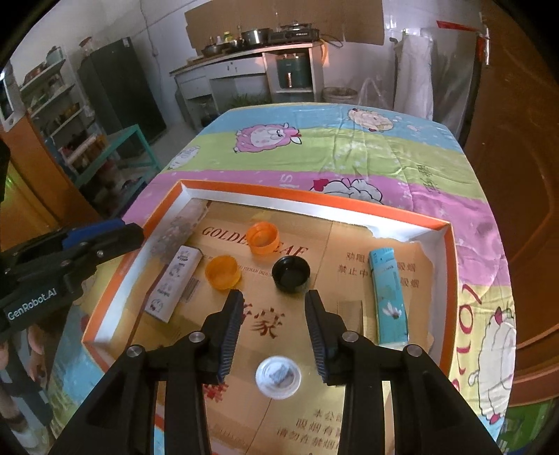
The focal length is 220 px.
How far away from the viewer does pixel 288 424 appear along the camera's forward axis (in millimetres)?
111

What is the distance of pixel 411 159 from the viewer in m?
0.252

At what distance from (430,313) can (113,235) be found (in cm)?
23.9

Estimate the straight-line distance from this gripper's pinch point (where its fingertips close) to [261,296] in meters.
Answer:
0.044

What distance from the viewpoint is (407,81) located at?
2.557ft

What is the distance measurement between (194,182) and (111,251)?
14.8cm

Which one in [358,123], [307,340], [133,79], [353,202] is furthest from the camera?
[133,79]

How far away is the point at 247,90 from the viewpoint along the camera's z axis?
1536 millimetres

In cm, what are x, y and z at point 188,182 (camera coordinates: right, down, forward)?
(-10.6, -6.9, 24.1)

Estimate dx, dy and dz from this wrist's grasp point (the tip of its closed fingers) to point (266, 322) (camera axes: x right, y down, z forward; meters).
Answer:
(-0.008, 0.027, 0.028)

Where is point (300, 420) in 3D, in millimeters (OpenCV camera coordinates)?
(18, 127, 111)

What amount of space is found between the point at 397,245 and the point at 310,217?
0.089 meters

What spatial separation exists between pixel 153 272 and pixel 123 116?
251.8cm

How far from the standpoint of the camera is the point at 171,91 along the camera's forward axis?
1855 mm

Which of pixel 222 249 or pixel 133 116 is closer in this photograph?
pixel 222 249

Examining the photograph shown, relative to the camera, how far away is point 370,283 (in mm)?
161

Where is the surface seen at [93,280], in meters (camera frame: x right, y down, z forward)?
(-0.252, 0.057, 0.215)

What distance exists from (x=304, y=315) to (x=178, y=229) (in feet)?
0.492

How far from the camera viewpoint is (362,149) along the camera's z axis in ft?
0.901

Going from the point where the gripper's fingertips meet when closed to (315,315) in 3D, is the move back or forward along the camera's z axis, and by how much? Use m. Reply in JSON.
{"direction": "back", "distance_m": 0.034}

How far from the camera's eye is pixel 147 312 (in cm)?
16.2

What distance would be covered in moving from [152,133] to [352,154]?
2.657 m

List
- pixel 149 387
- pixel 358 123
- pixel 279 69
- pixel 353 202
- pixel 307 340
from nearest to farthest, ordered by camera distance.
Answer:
1. pixel 149 387
2. pixel 307 340
3. pixel 353 202
4. pixel 358 123
5. pixel 279 69

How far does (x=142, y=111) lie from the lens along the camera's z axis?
1.819 metres

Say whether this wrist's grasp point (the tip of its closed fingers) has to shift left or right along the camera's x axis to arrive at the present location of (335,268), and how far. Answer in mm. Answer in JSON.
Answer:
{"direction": "right", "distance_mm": 49}

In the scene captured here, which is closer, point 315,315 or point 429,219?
point 315,315
